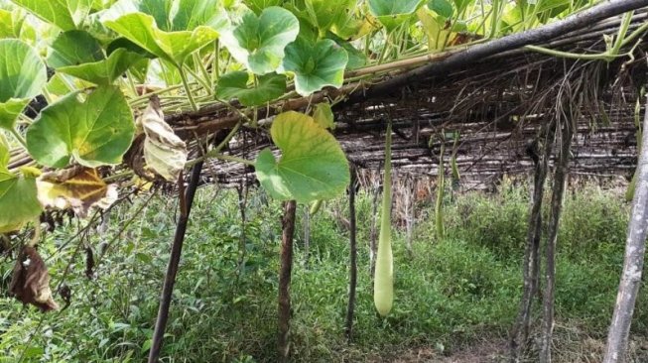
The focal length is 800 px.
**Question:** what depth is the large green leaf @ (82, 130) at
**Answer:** The large green leaf @ (82, 130) sits 1558 millimeters from the camera.

